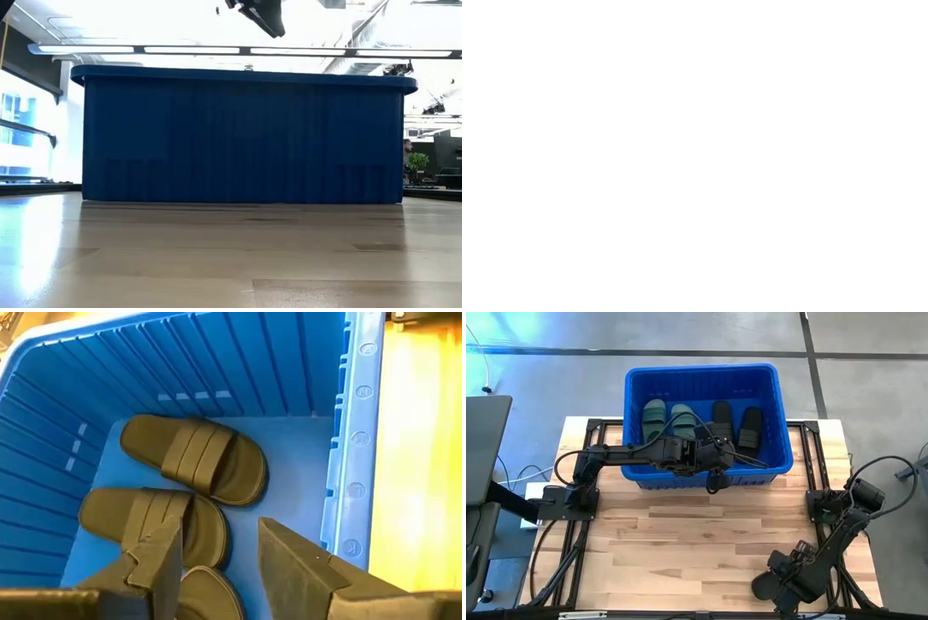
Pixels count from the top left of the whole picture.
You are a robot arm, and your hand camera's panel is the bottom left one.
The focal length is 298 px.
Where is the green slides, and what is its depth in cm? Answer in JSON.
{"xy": [195, 460], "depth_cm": 39.6}
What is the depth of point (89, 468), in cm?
50.8
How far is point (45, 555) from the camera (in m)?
0.453
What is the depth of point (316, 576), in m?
0.065
